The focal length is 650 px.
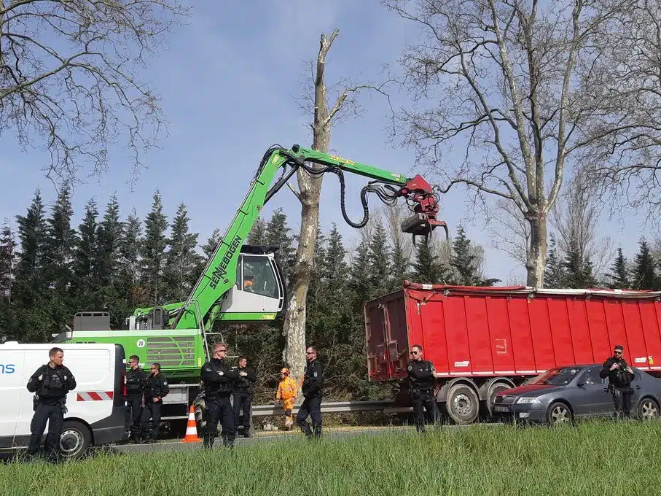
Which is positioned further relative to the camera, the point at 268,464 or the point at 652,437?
the point at 652,437

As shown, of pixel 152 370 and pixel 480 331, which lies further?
pixel 480 331

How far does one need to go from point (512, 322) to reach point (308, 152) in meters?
6.35

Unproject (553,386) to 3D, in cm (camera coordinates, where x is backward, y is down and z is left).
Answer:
(-1261, 269, -432)

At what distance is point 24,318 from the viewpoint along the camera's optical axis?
2648cm

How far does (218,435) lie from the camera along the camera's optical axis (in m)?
10.7

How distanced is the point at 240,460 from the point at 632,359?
13401 mm

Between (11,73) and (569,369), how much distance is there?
48.7 ft

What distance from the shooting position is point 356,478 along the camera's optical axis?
5.74 meters

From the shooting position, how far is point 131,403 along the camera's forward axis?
1275 cm

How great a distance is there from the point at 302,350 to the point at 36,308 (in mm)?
15358

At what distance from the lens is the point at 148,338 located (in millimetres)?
12997

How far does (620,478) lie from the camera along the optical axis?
5.48 meters

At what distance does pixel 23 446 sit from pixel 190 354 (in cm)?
390

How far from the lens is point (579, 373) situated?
13017 millimetres

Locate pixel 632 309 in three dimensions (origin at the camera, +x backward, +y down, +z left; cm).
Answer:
(-1724, 163, -801)

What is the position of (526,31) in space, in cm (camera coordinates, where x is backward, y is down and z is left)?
(-2019, -673, -609)

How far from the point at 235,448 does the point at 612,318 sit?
12367 mm

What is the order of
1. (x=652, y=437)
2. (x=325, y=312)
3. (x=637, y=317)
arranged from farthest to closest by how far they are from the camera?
(x=325, y=312)
(x=637, y=317)
(x=652, y=437)

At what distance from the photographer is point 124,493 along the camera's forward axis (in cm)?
555

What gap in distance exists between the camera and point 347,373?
2458cm

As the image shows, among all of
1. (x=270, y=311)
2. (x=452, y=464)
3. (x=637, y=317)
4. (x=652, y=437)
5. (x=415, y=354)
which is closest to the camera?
(x=452, y=464)

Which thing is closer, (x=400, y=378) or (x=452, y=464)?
(x=452, y=464)
